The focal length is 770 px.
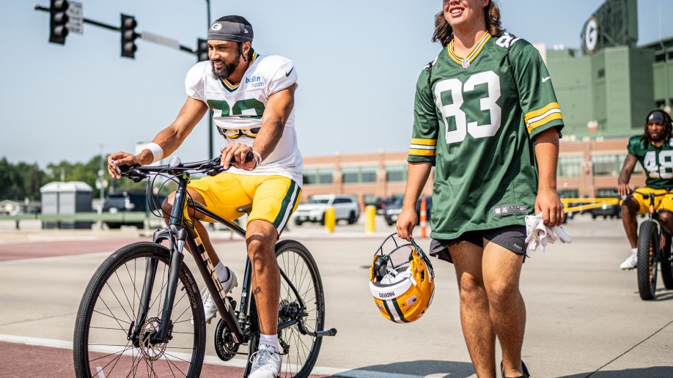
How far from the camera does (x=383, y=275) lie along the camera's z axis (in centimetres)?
395

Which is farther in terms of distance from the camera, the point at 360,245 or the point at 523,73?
the point at 360,245

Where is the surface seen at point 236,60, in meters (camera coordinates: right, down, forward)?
(-0.54, -0.70, 4.17)

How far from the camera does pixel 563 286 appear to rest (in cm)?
958

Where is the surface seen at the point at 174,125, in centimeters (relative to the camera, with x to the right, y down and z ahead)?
(-91, -36, 434)

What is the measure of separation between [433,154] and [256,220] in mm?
987

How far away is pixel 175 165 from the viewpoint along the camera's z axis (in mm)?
3661

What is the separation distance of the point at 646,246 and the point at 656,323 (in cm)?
147

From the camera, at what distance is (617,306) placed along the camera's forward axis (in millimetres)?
7690

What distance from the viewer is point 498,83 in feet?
12.2

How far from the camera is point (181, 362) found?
416 centimetres

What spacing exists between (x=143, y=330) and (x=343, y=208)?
39.5 metres

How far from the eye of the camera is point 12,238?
2543 centimetres

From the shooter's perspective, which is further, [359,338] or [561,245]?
[561,245]

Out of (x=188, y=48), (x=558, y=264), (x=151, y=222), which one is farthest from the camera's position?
(x=151, y=222)

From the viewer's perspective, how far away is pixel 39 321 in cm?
723

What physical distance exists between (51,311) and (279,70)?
4919mm

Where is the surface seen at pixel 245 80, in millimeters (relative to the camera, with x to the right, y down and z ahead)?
(-496, -591, 4187)

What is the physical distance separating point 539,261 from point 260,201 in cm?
1000

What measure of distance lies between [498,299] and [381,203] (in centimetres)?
5247

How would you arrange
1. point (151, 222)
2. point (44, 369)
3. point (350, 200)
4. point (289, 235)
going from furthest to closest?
point (350, 200)
point (151, 222)
point (289, 235)
point (44, 369)

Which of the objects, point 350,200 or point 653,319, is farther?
point 350,200

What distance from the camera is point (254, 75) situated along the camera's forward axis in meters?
4.17
